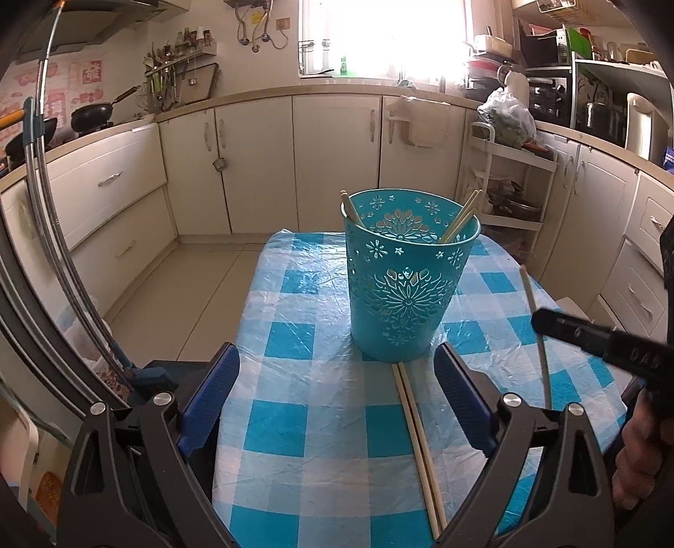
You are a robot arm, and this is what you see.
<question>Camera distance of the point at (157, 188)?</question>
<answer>Looks like 1037 millimeters.</answer>
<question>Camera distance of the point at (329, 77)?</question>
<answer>Looks like 1242 millimeters.</answer>
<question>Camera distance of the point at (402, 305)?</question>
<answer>Looks like 214 millimeters.</answer>
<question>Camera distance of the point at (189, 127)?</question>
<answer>Looks like 941 millimeters.</answer>
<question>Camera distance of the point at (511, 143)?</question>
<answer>Looks like 679 millimeters.</answer>
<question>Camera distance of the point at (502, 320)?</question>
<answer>Looks like 316 millimeters.</answer>
